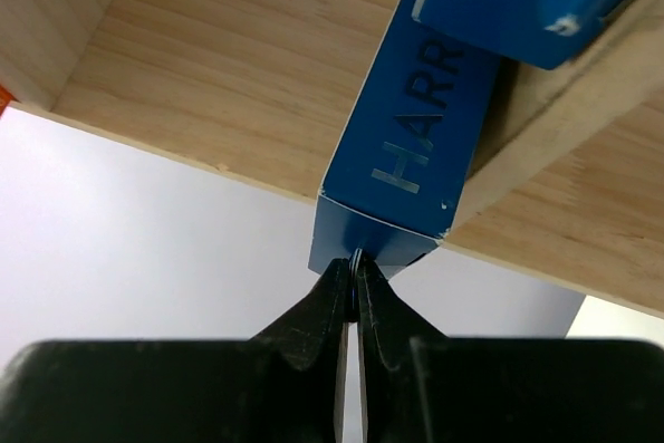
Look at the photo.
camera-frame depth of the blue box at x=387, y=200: 11.3 cm
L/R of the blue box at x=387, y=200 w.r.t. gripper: right
